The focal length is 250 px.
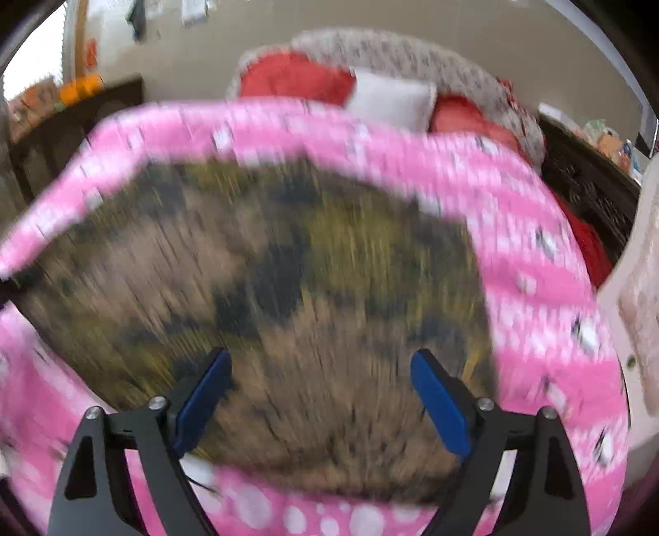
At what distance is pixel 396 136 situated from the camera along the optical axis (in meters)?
0.384

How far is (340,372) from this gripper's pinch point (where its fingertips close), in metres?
0.025

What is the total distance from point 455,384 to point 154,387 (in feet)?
0.503

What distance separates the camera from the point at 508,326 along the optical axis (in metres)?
0.180

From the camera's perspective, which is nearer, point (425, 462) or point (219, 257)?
point (425, 462)

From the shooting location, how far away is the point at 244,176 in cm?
25.1

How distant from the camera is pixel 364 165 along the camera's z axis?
268 millimetres

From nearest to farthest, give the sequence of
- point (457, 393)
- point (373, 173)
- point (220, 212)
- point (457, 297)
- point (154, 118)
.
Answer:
point (457, 393), point (457, 297), point (220, 212), point (373, 173), point (154, 118)

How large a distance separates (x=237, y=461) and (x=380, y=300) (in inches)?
5.55

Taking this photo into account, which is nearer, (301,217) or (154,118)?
(301,217)

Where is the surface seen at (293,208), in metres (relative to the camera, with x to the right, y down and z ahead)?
(-0.024, -0.067, 0.227)

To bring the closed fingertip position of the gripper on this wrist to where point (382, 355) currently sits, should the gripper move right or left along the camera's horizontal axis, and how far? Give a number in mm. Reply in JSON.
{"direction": "right", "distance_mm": 39}

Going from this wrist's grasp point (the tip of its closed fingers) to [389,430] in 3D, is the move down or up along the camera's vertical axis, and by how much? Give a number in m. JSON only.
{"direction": "down", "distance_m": 0.045}

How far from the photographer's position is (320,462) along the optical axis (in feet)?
0.348

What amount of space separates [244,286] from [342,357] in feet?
0.272

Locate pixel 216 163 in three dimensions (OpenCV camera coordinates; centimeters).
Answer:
(-12.2, -13.9, 25.8)

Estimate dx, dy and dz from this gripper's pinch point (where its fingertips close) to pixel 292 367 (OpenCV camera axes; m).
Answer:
(-0.017, 0.014, 0.013)

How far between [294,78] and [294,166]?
25.13 inches

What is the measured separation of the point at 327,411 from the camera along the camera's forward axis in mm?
126

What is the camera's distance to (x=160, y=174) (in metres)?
0.232

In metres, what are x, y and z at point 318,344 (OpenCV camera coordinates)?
(0.000, 0.039, 0.154)

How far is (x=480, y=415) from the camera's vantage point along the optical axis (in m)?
0.062

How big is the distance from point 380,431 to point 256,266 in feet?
0.460

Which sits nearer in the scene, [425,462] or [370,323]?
[425,462]

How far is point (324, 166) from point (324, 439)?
10.37 inches

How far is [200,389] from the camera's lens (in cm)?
8.1

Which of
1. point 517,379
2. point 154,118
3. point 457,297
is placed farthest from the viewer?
point 154,118
